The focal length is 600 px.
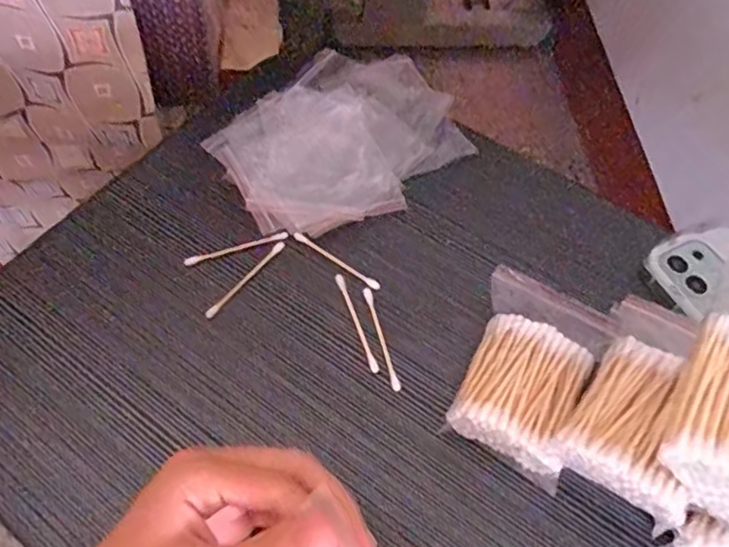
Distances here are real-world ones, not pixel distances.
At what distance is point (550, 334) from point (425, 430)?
3.49 inches

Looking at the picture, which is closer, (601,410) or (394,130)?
(601,410)

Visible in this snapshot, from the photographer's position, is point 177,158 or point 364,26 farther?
point 364,26

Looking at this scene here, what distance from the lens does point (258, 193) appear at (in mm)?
418

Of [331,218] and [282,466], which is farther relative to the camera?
[331,218]

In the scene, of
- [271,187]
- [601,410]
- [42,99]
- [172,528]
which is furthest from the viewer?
[42,99]

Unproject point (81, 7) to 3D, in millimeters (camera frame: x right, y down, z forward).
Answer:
(-231, -217, 490)

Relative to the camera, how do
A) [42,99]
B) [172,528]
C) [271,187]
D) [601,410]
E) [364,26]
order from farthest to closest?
[364,26] → [42,99] → [271,187] → [601,410] → [172,528]

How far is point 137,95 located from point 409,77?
0.842 feet

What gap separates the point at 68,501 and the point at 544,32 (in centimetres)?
126.8

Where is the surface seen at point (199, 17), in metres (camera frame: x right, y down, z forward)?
(-0.148, -0.229, 0.537)

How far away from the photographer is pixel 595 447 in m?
0.28

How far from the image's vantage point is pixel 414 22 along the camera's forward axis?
1.24m

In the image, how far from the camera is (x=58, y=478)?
0.33 m

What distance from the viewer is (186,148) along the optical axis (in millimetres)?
446

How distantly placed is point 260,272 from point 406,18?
98.7 centimetres

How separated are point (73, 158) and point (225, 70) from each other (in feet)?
0.77

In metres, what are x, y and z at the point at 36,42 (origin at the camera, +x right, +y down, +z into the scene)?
(-0.278, -0.196, 0.508)

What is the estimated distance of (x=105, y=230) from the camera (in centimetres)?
41.2

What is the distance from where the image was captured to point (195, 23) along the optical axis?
538mm

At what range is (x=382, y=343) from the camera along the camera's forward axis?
36.8 centimetres

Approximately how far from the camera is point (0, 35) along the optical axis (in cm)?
49.9

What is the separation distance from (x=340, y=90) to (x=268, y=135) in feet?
0.24
